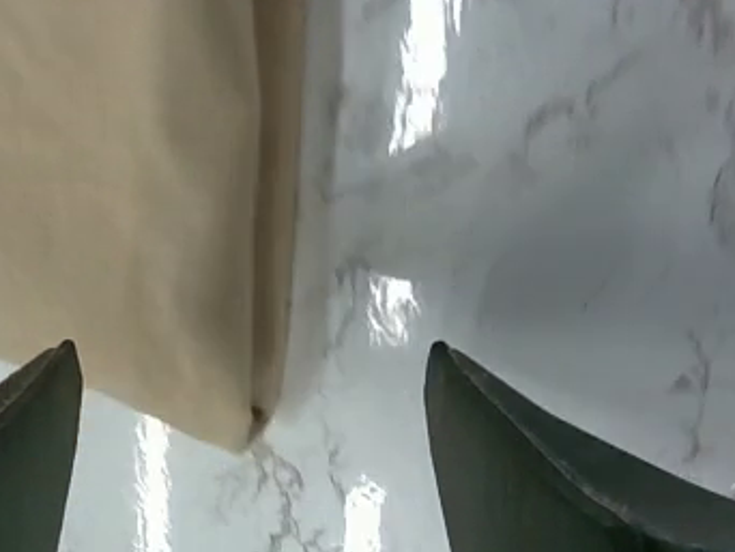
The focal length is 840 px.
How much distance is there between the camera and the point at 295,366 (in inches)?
7.08

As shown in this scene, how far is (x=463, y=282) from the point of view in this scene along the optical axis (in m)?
0.156

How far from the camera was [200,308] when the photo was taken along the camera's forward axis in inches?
6.74

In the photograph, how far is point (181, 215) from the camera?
16.5 centimetres

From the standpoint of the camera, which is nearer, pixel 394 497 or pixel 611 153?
pixel 611 153

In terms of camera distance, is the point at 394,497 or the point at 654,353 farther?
the point at 394,497

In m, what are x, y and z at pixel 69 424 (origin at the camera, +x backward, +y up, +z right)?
(-0.136, -0.025, -0.050)

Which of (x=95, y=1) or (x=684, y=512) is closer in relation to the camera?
(x=684, y=512)

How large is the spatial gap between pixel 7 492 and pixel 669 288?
105mm

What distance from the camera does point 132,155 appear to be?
0.166 meters

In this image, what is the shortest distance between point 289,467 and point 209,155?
0.075m

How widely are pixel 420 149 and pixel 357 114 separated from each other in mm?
13

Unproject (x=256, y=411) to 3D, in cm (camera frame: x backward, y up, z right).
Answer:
(-18.6, -3.0, -2.5)

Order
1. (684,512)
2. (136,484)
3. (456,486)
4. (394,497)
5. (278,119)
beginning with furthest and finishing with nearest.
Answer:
(136,484) > (394,497) > (278,119) > (456,486) > (684,512)

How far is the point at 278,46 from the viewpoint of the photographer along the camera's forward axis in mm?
153

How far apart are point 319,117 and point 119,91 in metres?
0.042

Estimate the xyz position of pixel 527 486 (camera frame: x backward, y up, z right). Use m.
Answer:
(-0.099, -0.024, 0.018)

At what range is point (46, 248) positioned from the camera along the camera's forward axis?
188mm

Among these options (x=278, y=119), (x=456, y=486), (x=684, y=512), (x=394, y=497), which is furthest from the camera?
(x=394, y=497)

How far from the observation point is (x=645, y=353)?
147mm

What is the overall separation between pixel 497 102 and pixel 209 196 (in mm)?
57

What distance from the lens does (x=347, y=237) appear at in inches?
6.43

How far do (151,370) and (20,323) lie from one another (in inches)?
1.69
